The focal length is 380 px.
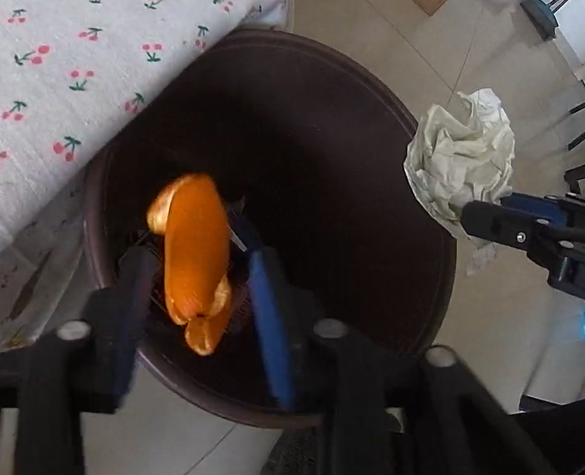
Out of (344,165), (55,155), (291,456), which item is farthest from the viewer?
(291,456)

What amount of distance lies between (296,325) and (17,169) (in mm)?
119

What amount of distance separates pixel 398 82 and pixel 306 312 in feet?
2.583

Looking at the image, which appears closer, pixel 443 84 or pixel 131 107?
pixel 131 107

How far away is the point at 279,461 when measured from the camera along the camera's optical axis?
434 millimetres

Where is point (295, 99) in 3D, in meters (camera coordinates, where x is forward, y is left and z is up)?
(0.303, -0.005, 0.114)

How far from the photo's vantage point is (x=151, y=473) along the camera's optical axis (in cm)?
39.1

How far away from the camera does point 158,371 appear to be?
0.160m

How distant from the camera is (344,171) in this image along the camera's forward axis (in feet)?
1.165

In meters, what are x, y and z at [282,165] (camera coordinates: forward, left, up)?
(0.389, 0.010, 0.074)

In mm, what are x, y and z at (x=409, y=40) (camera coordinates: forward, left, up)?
(844, -326, 474)

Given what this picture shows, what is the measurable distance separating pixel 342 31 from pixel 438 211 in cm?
66.3

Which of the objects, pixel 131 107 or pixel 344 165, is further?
pixel 344 165

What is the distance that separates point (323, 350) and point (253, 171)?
34.8 cm

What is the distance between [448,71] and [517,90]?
519 millimetres

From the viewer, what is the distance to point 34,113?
0.407 feet

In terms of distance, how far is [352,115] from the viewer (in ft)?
1.004

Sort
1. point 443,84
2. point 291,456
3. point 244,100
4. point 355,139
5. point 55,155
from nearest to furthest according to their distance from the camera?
point 55,155 → point 244,100 → point 355,139 → point 291,456 → point 443,84

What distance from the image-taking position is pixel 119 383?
0.068m

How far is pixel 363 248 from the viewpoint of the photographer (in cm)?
37.1

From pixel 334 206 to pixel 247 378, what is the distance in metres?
0.218

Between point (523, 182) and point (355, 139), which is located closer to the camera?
point (355, 139)

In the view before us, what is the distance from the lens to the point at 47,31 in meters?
0.135
